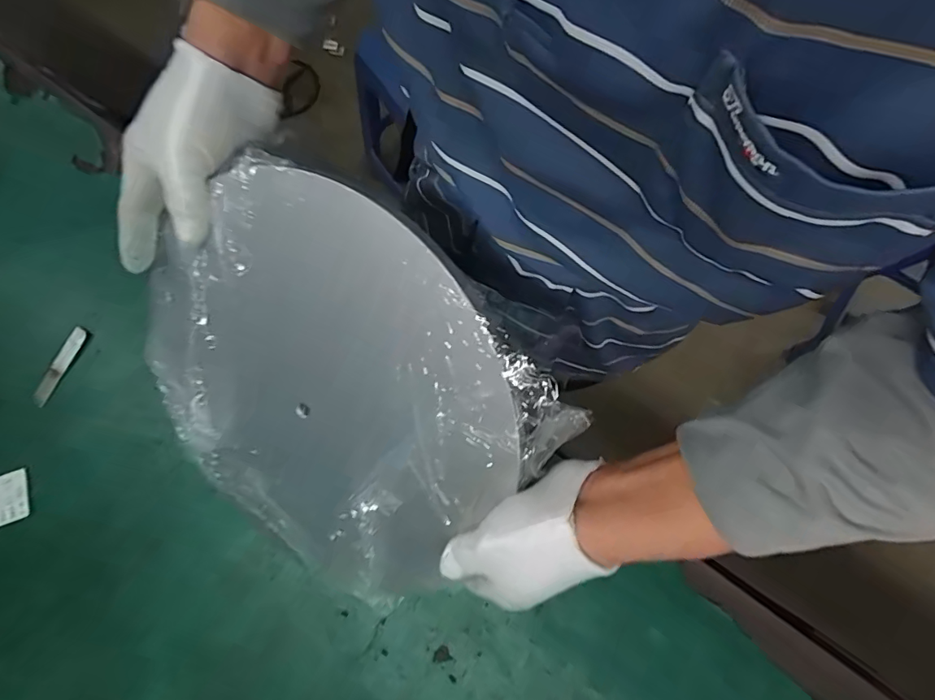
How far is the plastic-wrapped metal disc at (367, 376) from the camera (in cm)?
34.5
